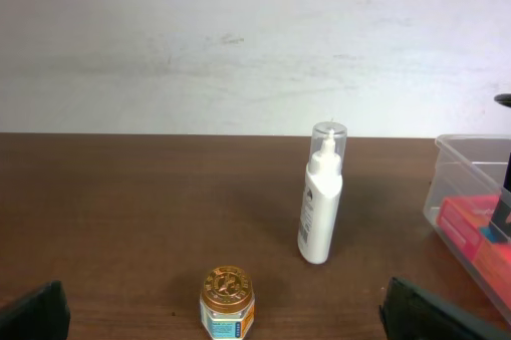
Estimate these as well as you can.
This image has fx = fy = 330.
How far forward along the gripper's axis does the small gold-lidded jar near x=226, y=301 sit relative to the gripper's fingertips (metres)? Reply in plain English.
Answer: In the pointing direction, the distance still to close between the jaws and the small gold-lidded jar near x=226, y=301 is 0.113m.
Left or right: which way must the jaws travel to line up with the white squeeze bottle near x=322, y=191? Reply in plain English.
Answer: In this image, the white squeeze bottle near x=322, y=191 sits on the gripper's right.
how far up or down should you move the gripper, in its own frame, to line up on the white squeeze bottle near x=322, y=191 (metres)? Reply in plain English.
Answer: The up/down offset of the white squeeze bottle near x=322, y=191 from the tool axis, in the gripper's own frame, is 0.066m down.
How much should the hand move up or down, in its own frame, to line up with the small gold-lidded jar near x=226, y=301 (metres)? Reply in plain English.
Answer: The up/down offset of the small gold-lidded jar near x=226, y=301 from the tool axis, in the gripper's frame, is 0.120m down.
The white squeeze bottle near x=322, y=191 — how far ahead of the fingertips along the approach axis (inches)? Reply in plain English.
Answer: The forward distance from the fingertips along the tool axis to the white squeeze bottle near x=322, y=191 is 7.6in.
